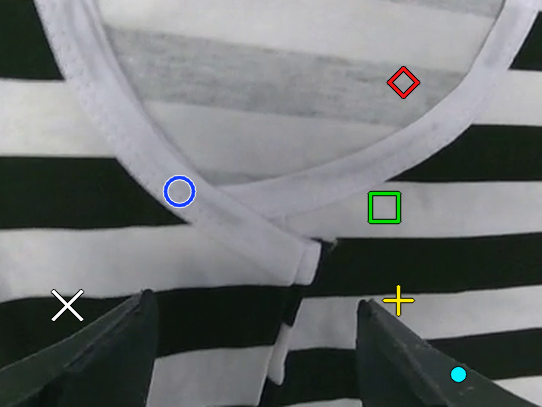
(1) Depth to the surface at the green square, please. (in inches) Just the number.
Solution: 7
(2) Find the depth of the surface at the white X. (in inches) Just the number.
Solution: 7
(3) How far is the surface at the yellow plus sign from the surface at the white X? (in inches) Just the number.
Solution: 4
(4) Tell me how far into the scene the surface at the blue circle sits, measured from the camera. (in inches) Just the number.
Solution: 7
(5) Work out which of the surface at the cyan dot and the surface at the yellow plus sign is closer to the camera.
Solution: surface at the cyan dot
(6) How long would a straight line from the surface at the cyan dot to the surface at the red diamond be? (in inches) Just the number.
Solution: 5
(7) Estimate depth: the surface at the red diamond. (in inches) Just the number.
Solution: 7
